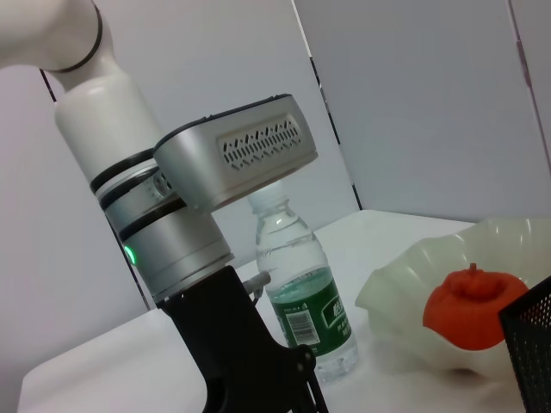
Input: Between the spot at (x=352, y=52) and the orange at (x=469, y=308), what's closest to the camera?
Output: Should be the orange at (x=469, y=308).
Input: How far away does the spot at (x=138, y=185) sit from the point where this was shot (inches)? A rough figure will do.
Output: Looks like 12 inches.
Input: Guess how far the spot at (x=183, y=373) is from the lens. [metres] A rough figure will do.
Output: It's 0.57 metres away.
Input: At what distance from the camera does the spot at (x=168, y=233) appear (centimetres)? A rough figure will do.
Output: I'd estimate 30 centimetres.
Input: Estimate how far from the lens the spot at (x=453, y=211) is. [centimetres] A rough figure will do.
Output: Close to 73 centimetres.
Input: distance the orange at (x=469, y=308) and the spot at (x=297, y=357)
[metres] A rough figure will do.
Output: About 0.15 metres, straight-line.
